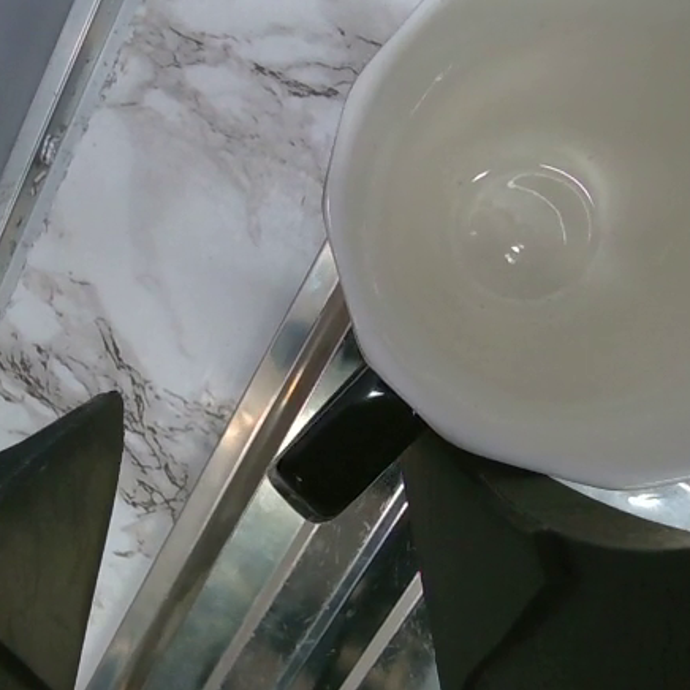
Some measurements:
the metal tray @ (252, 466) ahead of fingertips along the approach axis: 27 mm
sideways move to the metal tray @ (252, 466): 6 mm left
